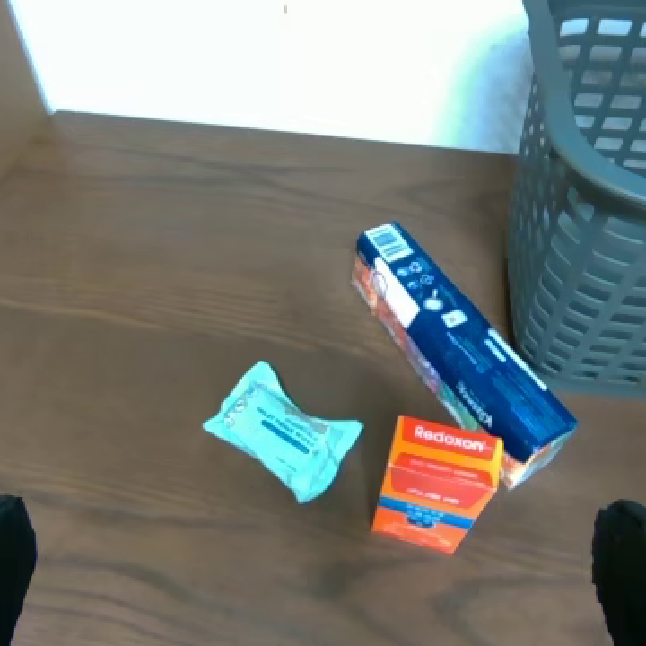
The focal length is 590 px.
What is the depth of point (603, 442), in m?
0.525
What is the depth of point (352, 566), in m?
0.465
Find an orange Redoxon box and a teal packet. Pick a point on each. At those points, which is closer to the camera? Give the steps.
Orange Redoxon box: at (444, 465), depth ≈ 36.3 cm
Teal packet: at (300, 442), depth ≈ 48.7 cm
Depths: 36.3 < 48.7
Answer: orange Redoxon box
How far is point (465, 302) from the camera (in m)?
0.534
